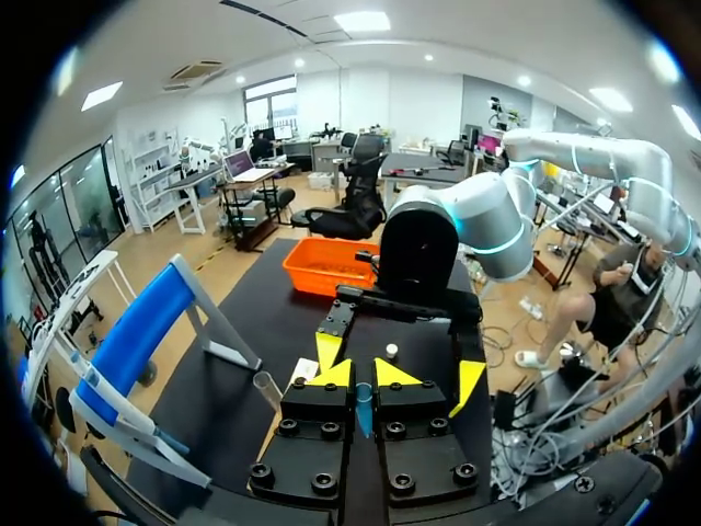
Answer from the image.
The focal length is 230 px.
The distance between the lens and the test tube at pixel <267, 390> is 21.1 centimetres.
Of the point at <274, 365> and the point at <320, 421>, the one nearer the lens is the point at <320, 421>.
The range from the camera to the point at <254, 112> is 441.2 centimetres.
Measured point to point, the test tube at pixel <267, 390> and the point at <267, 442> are 12.0 centimetres apart.
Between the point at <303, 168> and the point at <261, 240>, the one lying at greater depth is the point at <303, 168>.
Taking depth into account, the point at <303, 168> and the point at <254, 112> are 233.2 centimetres apart.
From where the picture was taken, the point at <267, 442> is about 24.4 centimetres away.
